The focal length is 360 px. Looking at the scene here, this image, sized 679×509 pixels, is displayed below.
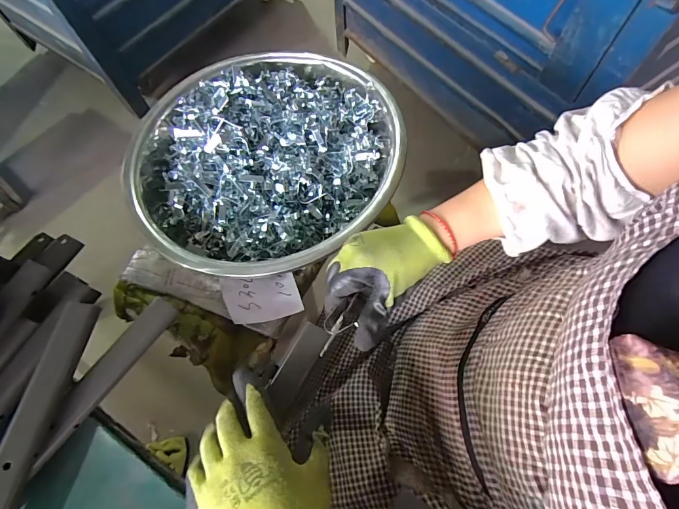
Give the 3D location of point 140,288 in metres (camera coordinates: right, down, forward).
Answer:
(-0.295, 0.050, 0.539)

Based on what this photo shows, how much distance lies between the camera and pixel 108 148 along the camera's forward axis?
60.45 inches

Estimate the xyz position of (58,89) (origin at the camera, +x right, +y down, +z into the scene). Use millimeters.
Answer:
(-1277, -752, 1652)

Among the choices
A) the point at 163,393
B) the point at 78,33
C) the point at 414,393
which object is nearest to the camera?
the point at 414,393

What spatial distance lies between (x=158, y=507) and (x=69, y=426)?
0.360ft

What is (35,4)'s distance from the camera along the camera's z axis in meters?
1.168

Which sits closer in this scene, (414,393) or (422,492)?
(422,492)

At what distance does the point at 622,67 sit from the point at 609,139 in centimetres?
55.1

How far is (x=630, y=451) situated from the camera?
0.152 metres

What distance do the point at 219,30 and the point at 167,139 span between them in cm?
128.1

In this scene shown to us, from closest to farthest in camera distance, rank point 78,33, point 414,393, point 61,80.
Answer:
point 414,393 < point 78,33 < point 61,80

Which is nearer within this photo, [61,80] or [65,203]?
[65,203]

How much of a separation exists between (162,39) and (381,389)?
153.2 centimetres

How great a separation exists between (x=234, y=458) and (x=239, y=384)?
0.212 feet

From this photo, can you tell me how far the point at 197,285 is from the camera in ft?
1.730

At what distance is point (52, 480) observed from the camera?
1.044 feet

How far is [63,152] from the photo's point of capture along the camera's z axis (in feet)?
4.909

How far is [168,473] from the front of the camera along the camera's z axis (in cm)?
31.9

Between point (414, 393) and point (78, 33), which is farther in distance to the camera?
point (78, 33)

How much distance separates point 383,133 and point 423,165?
80.8cm

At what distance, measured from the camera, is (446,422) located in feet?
1.248

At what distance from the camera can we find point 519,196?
1.090ft

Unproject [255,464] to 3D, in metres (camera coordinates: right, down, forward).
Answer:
(-0.059, 0.147, 0.255)
